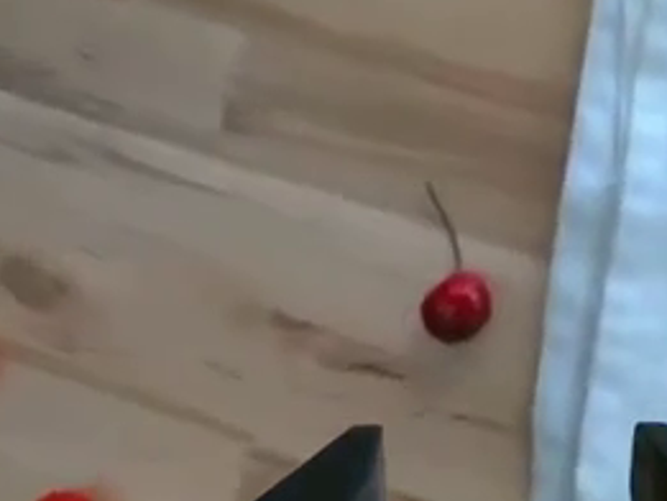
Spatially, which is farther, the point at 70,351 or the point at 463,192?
the point at 70,351

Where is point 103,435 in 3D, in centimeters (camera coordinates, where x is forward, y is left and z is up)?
(31.8, 8.5, -7.0)

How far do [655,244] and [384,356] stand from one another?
0.097 metres

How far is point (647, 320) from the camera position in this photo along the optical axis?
9.48 inches

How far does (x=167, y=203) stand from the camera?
0.308 meters

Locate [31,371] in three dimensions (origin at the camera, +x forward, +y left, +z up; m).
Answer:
(0.328, 0.113, -0.047)

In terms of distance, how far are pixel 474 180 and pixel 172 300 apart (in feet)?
0.384

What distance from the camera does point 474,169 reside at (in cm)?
27.2

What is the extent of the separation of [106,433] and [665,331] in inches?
8.06

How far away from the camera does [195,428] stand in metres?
0.305

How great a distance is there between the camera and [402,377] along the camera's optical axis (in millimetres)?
280

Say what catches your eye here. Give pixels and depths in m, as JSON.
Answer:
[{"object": "cherry", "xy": [456, 308], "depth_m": 0.257}]

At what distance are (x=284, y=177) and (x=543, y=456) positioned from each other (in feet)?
0.422

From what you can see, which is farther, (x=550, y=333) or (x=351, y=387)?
(x=351, y=387)

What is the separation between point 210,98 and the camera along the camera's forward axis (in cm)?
30.2

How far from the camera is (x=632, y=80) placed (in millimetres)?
242

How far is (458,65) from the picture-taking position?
0.273 meters

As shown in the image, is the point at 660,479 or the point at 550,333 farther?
the point at 550,333
